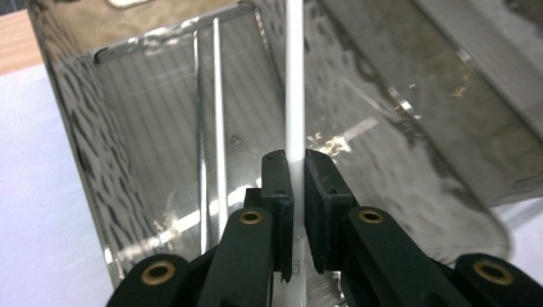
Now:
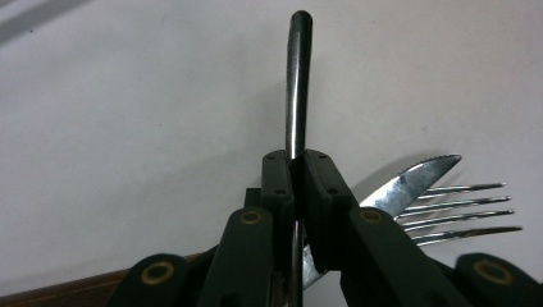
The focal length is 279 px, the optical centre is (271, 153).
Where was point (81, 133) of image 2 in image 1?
out of view
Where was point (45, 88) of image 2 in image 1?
out of view
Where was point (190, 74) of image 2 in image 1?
out of view
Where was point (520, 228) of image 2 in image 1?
out of view
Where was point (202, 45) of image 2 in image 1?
out of view
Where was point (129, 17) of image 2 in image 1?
out of view
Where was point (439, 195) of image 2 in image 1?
out of view
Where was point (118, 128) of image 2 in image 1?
out of view
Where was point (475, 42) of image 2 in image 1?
out of view
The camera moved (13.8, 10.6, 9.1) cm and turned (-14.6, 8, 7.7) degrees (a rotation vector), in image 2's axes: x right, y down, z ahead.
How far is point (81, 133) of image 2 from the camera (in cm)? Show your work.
Same point in image 1: out of view, so can't triangulate
Depth by eye ≈ 10.5 cm
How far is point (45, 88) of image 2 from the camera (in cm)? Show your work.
Same point in image 1: out of view, so can't triangulate
Depth by eye ≈ 10.5 cm
